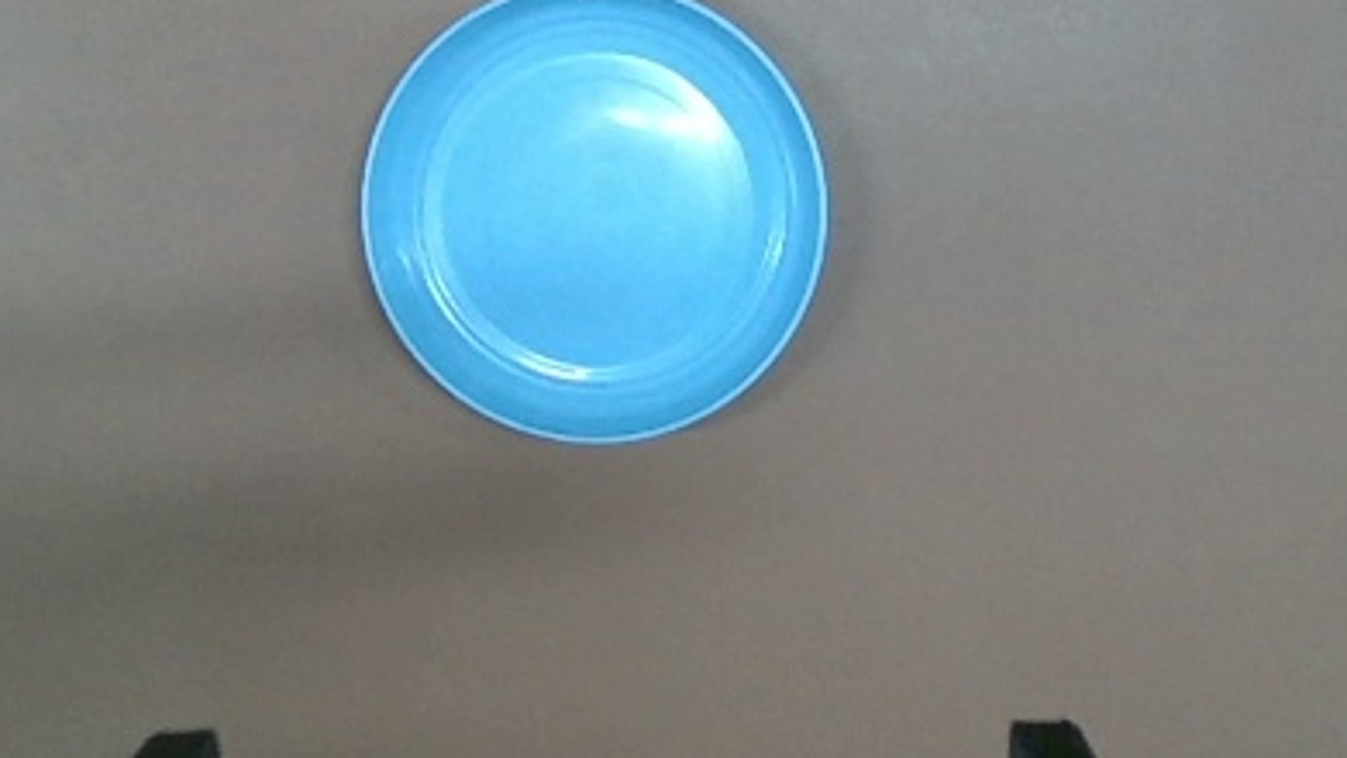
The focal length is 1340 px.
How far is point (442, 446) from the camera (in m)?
0.60
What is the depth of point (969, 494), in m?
0.60
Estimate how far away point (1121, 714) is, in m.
0.61
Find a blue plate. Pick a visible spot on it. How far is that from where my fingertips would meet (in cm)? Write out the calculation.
Where the fingertips would meet: pixel (622, 742), depth ≈ 16.4 cm
Blue plate: pixel (590, 191), depth ≈ 58.2 cm
Ahead = object depth - fingertip depth = 58.2 - 16.4 = 41.8 cm
Right of the fingertips ≈ -4.1 cm
Down from the fingertips ≈ -8.9 cm
Total distance = √(ahead² + right² + down²) = √(41.8² + (-4.1)² + (-8.9)²) = 42.9 cm
